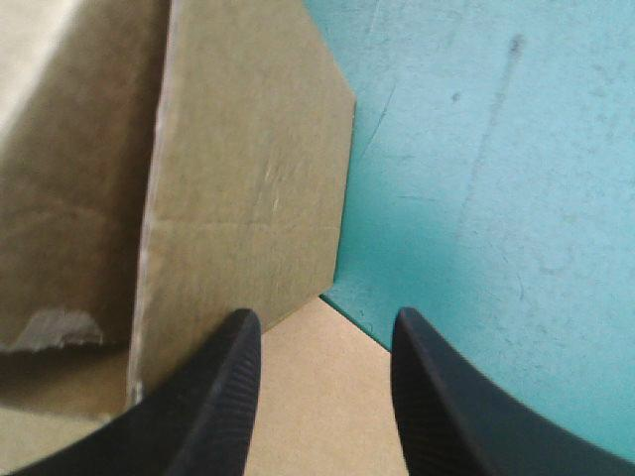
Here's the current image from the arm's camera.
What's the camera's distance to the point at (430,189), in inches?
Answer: Approx. 10.0 in.
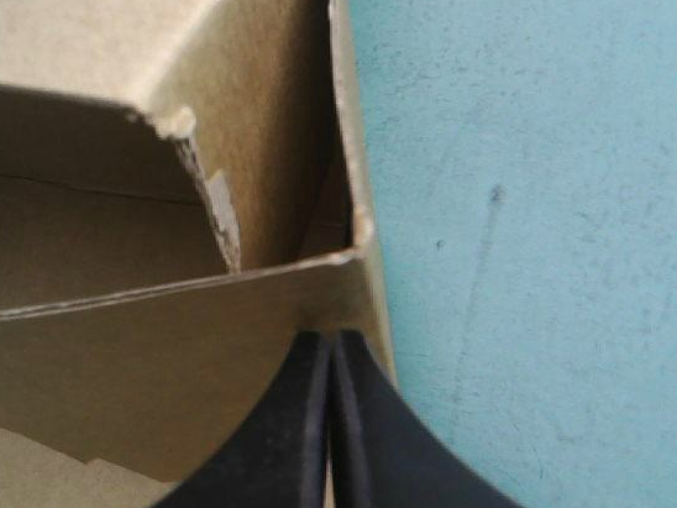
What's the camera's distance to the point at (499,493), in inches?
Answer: Approx. 2.8 in.
